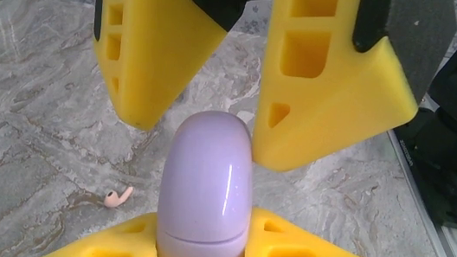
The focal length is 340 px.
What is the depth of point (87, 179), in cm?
34.9
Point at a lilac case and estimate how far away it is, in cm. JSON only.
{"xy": [204, 217], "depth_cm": 6.6}
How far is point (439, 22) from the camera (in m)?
0.083
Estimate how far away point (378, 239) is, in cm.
34.0
